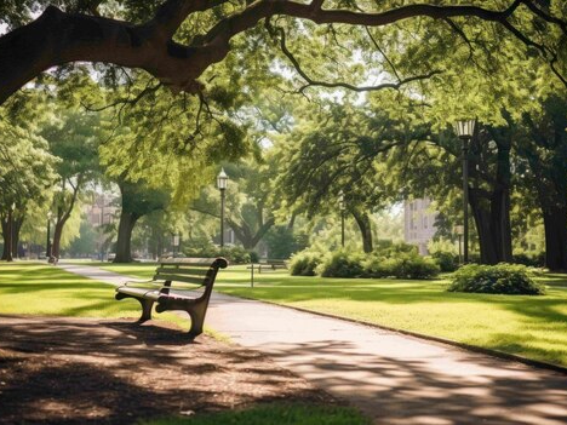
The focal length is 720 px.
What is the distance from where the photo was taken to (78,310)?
1513 cm

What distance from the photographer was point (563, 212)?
40.4 m

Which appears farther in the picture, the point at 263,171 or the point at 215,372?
the point at 263,171

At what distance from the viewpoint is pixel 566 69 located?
14402mm

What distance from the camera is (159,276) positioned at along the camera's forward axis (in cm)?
1261

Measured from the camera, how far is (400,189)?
128 feet

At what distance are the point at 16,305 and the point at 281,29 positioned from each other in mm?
8549

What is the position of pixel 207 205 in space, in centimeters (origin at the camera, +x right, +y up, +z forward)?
(-746, 72, 7121)

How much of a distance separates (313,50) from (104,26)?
9.14m

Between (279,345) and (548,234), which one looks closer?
(279,345)

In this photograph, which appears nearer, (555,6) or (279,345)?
(279,345)

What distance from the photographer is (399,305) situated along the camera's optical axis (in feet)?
54.4

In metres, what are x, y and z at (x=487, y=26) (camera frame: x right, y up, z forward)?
(4.32, 3.95, 15.46)

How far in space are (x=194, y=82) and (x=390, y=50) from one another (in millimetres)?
6347

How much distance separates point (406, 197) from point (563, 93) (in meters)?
23.5

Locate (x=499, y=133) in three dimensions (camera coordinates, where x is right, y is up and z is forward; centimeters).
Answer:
(1034, 377, 3493)

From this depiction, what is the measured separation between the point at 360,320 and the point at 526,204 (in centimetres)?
3176

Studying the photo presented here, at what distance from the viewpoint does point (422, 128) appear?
33515 mm

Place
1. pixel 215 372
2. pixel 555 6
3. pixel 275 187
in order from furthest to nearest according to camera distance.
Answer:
1. pixel 275 187
2. pixel 555 6
3. pixel 215 372

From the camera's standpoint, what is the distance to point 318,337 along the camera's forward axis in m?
10.9

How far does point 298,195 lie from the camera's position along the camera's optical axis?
35.2 meters

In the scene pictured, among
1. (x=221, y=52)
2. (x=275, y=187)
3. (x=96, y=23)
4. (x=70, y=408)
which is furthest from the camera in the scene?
(x=275, y=187)

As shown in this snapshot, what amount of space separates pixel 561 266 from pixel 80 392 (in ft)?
132
